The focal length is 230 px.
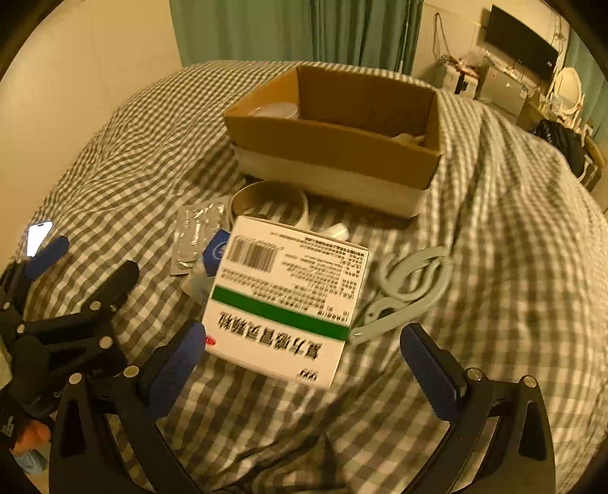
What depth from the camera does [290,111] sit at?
0.749ft

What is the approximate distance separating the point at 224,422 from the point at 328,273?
164 millimetres

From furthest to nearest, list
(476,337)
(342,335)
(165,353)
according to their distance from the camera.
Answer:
(476,337) → (342,335) → (165,353)

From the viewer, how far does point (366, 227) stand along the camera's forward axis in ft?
0.81

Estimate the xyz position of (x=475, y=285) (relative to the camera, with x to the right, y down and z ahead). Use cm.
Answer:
(16.4, 2.9, 18.0)

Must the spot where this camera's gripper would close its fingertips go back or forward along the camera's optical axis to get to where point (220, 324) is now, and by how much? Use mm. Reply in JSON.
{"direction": "back", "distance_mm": 20}

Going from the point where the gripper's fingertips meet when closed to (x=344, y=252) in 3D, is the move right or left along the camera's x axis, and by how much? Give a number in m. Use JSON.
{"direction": "right", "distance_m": 0.020}

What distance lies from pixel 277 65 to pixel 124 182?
55.1 cm

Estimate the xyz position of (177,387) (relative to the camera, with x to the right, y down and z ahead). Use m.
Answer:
(-0.048, 0.050, 0.068)

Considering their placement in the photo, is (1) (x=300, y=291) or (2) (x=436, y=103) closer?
(1) (x=300, y=291)

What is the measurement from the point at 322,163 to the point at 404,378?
198 mm

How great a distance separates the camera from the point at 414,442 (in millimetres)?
92

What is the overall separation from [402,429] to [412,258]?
0.514 ft

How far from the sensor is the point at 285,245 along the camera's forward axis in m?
0.12

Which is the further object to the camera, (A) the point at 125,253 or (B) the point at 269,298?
(A) the point at 125,253

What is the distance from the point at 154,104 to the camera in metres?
0.40

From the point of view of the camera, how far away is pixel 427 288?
0.20 m

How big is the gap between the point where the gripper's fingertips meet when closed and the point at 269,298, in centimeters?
2.8

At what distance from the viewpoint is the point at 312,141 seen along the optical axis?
0.19m

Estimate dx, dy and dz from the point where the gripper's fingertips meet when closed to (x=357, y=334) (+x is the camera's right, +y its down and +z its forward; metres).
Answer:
(0.043, 0.030, 0.054)

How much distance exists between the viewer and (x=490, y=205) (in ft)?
0.77

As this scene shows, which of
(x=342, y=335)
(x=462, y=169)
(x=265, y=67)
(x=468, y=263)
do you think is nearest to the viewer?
(x=342, y=335)

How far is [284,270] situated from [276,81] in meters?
0.28

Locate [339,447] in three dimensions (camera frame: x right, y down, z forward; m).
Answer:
(0.023, 0.129, 0.116)

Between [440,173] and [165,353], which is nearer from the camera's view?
[165,353]

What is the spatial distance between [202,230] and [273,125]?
136mm

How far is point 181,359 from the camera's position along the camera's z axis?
7.4 cm
